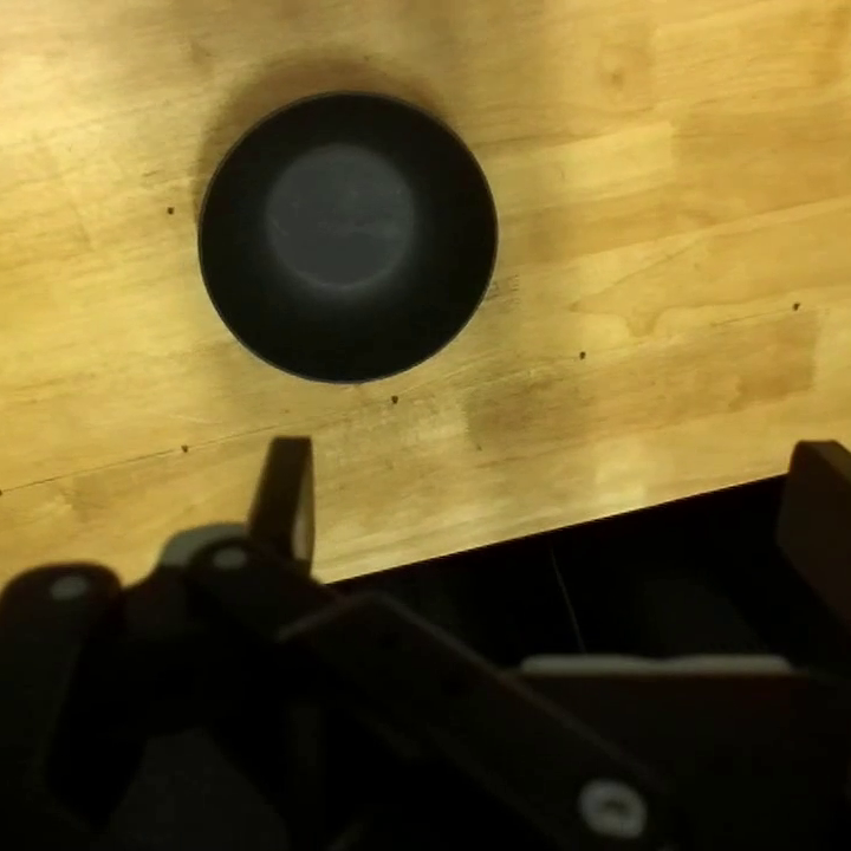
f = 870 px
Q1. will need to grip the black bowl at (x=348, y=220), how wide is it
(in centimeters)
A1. I'd put it at 16.8 cm.

